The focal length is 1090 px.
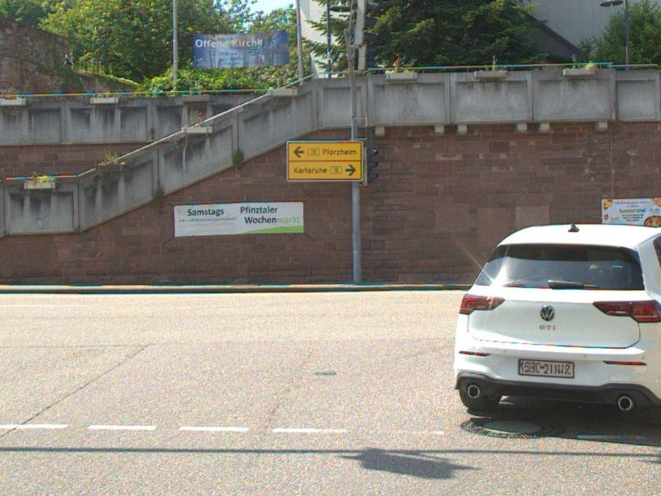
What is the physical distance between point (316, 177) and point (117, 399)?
19.8m

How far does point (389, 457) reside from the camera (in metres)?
7.16

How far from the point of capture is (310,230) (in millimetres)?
29459

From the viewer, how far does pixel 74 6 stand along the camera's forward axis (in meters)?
51.7

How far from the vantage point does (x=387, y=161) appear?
2949cm

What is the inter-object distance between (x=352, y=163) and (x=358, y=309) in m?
11.5

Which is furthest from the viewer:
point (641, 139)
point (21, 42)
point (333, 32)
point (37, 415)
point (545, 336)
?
point (21, 42)

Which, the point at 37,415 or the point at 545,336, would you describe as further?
the point at 37,415

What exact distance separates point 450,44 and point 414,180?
7623 millimetres

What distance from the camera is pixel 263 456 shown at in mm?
7170

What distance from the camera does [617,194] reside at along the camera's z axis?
29240 mm

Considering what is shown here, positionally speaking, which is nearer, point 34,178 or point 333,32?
point 34,178

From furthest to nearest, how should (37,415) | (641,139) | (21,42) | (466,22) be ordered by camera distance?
(21,42) → (466,22) → (641,139) → (37,415)

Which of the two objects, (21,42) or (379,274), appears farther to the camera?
(21,42)

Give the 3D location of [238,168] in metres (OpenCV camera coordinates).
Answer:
(-2.47, -2.05, 29.68)

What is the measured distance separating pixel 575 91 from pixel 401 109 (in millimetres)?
4654

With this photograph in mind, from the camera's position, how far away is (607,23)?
4284cm

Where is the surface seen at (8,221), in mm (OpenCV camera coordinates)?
(-8652, -672, 29925)

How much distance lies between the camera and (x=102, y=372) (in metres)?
11.0

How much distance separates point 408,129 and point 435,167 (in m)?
1.26

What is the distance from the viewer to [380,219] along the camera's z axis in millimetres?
29467

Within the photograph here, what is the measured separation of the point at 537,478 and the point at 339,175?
22527 millimetres

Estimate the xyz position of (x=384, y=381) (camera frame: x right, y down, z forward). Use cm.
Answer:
(50, 118, 1014)
